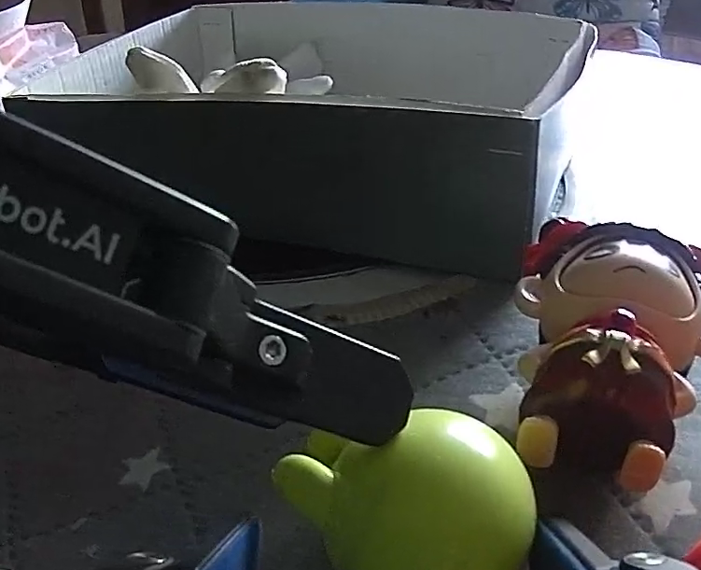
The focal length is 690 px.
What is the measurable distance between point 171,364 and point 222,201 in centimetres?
22.7

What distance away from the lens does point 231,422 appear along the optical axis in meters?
0.215

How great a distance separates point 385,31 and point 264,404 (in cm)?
35.5

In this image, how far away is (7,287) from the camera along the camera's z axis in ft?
0.224

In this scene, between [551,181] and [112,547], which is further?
[551,181]

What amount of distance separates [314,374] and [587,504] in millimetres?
102

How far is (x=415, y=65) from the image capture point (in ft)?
1.388

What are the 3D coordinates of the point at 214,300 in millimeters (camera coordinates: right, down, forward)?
(-17, 2, 84)

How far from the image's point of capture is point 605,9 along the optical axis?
57.63 inches

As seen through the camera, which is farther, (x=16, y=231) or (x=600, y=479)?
(x=600, y=479)

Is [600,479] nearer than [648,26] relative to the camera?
Yes

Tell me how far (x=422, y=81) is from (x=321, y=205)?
18.1 centimetres

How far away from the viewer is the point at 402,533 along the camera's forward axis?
0.118 m

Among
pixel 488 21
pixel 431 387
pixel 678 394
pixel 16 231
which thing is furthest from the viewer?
pixel 488 21

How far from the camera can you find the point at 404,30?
415 millimetres

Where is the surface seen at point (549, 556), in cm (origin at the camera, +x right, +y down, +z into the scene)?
(3.6, 4.8, 11.4)

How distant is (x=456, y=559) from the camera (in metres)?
0.117

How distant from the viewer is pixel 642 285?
7.23 inches

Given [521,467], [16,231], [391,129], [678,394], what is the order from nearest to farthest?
[16,231]
[521,467]
[678,394]
[391,129]

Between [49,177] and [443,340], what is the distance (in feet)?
0.613

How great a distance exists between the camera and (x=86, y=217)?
2.94 inches

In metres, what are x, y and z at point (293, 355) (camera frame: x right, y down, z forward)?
(-0.009, 0.012, 0.114)

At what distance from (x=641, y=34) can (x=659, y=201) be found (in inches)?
53.27
